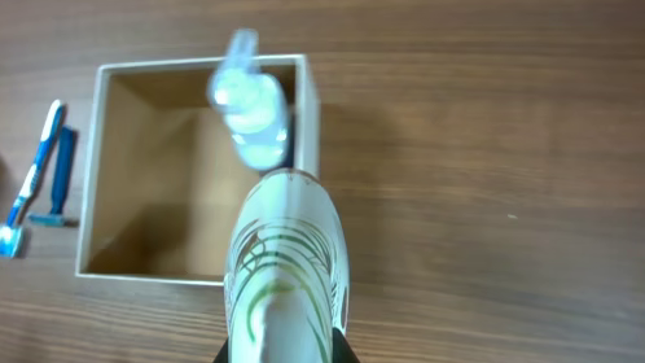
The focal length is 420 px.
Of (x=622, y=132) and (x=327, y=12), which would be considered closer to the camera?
(x=622, y=132)

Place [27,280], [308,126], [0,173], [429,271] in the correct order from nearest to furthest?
[308,126] < [429,271] < [27,280] < [0,173]

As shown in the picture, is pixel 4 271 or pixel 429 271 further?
pixel 4 271

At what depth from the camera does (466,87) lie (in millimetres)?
429

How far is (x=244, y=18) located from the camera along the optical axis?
18.64 inches

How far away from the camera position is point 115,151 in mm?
381

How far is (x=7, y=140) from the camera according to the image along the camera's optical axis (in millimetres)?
481

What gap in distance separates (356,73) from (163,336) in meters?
0.336

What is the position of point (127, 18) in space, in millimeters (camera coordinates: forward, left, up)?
(493, 235, 196)

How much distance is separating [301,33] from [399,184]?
197 millimetres

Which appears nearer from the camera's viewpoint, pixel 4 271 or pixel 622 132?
pixel 622 132

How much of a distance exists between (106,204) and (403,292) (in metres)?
0.284

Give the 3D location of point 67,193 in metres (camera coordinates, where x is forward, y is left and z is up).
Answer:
(0.458, 0.289, -0.014)

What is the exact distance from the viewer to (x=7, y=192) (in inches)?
18.39

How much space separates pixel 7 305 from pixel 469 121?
532mm

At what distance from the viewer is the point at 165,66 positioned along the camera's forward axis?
1.183 ft

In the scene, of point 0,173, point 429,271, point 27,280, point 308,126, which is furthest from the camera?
point 0,173

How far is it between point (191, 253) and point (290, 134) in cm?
17.6

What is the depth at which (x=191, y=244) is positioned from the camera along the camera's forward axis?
42.7 centimetres

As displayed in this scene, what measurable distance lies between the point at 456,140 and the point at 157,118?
0.317m

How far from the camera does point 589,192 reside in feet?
1.303

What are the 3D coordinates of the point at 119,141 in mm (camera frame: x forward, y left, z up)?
(388, 193, 38)

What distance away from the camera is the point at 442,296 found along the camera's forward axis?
394 millimetres
